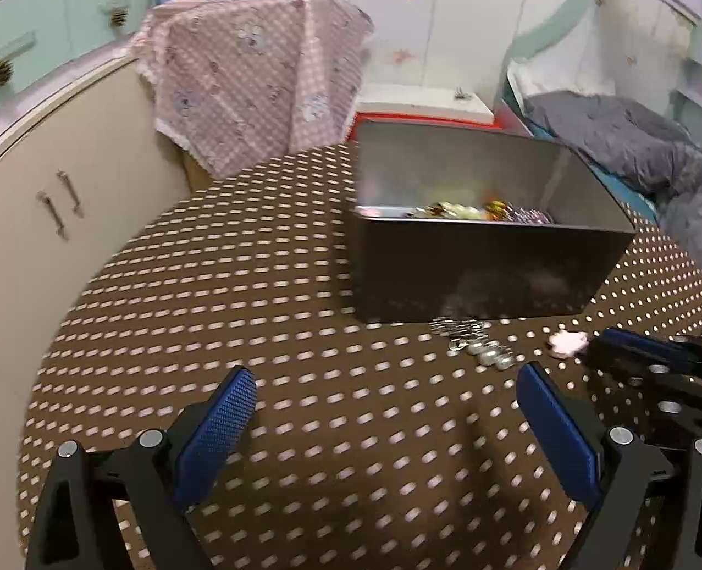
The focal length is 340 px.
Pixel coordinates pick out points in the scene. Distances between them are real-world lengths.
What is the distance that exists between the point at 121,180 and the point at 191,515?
2.819 feet

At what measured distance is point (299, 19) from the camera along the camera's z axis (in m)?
0.620

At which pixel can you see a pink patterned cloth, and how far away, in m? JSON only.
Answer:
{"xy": [256, 77], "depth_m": 0.732}

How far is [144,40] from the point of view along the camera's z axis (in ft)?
1.947

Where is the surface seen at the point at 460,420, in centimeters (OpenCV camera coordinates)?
(4.7, 6.1, 13.7)

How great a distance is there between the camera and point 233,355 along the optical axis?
0.158m

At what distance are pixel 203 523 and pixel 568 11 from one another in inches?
73.95

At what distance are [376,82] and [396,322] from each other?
152.9cm

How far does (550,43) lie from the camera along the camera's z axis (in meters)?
1.072

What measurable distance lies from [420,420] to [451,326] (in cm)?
5.3

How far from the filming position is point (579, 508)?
0.102m

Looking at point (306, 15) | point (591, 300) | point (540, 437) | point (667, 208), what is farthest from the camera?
point (667, 208)

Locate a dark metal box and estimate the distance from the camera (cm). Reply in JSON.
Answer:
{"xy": [472, 274], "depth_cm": 14.3}

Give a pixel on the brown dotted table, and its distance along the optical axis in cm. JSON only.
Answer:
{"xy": [275, 317], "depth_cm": 17.3}

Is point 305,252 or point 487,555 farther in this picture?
point 305,252

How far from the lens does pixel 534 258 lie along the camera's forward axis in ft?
0.442

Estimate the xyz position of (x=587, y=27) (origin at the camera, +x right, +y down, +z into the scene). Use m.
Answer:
(1.087, -1.237, 0.958)

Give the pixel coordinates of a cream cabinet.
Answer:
(28,242)

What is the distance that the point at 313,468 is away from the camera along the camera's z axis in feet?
0.409

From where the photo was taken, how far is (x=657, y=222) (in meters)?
0.704

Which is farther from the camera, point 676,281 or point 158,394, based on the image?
point 676,281

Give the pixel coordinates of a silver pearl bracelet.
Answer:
(472, 342)
